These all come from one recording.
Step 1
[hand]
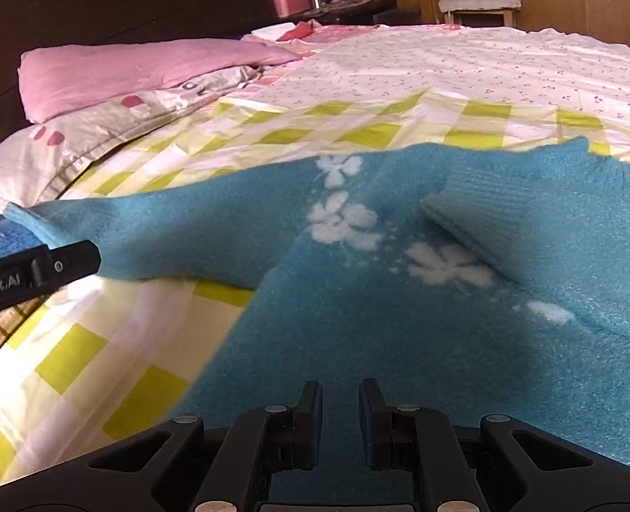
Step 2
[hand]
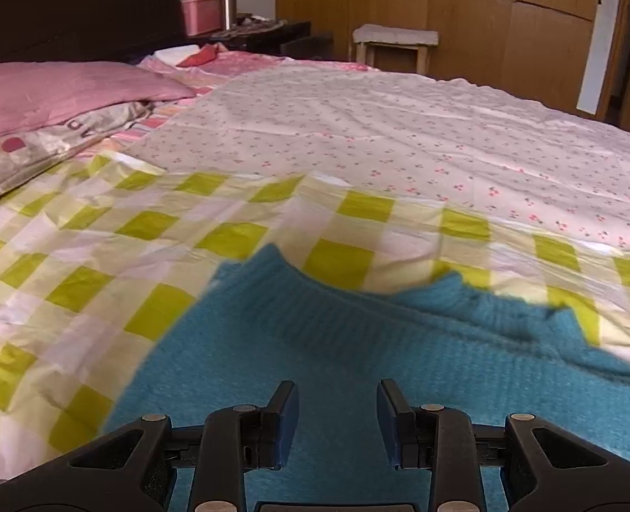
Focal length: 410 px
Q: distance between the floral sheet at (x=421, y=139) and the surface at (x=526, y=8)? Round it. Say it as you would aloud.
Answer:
One hundred sixty centimetres.
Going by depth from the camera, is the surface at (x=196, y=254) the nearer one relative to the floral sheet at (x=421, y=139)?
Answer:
Yes.
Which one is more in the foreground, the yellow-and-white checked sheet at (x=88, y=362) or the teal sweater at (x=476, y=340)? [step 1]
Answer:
The teal sweater.
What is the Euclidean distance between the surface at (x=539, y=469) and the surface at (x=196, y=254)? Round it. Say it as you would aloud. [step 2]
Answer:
Thirty-six centimetres.
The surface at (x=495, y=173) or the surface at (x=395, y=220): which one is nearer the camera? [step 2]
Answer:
The surface at (x=395, y=220).
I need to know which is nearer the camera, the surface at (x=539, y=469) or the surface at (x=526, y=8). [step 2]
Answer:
The surface at (x=539, y=469).
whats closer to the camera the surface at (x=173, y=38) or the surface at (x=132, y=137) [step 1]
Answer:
The surface at (x=132, y=137).
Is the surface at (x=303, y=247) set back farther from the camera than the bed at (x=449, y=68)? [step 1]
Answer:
No.
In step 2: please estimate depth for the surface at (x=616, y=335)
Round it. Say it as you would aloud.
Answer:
Thirty centimetres.
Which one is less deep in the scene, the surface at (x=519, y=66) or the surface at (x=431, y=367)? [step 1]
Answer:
The surface at (x=431, y=367).
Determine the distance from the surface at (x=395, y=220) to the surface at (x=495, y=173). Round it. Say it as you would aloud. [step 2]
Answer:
Twenty-three centimetres.
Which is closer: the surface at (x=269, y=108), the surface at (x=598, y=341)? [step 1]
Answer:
The surface at (x=598, y=341).
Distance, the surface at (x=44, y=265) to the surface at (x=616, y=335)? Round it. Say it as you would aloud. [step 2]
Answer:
Fifty-eight centimetres.
